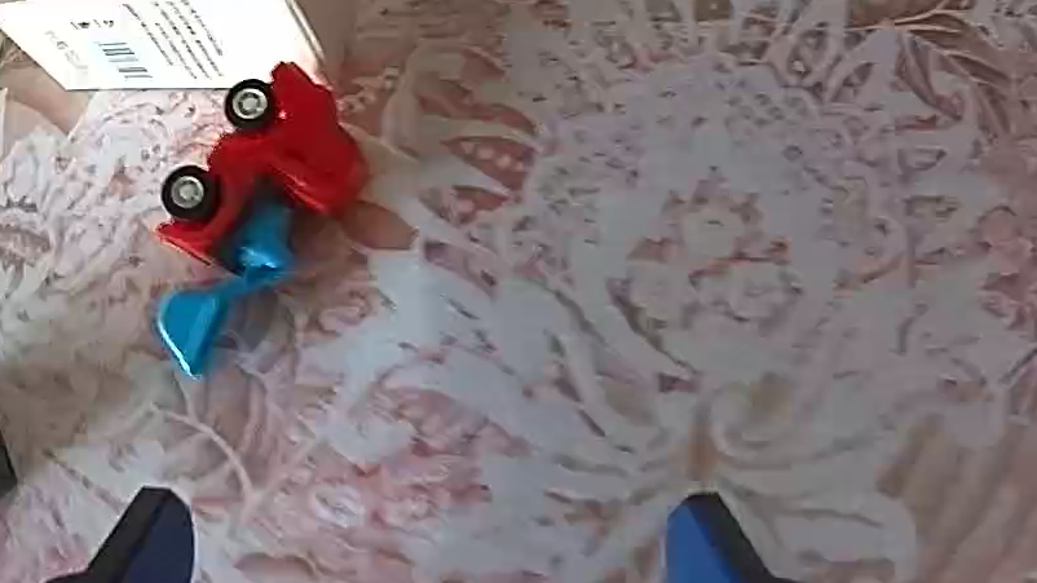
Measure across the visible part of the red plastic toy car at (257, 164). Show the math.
True span ≈ 4.6 cm
Opposite edges: (166, 213), (337, 122)
Span in pixels = √((337 - 166)² + (213 - 122)²) = 194 px
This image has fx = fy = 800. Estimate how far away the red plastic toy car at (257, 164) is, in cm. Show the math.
Depth = focal length × true span / span in pixels = 800 × 4.6 / 194 = 19.0 cm
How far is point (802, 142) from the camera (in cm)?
19.3
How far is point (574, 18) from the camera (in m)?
0.21
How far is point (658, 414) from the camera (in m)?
0.18
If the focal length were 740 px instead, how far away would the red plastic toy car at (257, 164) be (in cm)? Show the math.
Depth = focal length × true span / span in pixels = 740 × 4.6 / 194 = 17.5 cm
